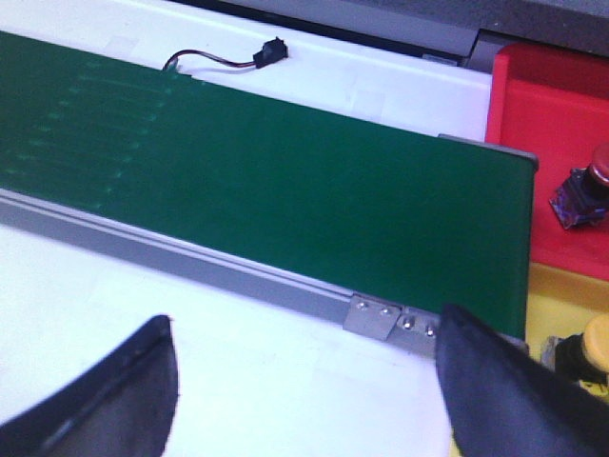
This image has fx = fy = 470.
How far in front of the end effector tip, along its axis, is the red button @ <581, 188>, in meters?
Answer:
0.274 meters.
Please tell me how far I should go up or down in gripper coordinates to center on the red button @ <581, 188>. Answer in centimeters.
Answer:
Down: 4.3 centimeters.
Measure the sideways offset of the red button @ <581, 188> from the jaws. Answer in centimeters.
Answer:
Right: 22.4 centimeters.
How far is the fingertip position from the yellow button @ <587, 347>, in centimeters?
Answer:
25.0 centimeters.
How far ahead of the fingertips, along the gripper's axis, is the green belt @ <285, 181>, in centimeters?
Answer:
23.8 centimeters.
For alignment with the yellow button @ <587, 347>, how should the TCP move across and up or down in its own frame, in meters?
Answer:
Right: 0.172 meters and down: 0.106 meters.
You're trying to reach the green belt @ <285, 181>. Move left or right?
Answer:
Left.
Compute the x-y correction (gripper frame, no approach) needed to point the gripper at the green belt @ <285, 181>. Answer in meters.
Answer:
Left: 0.017 meters and down: 0.026 meters.
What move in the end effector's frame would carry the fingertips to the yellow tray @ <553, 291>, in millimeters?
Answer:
Right: 195 millimeters, down: 116 millimeters and forward: 234 millimeters.
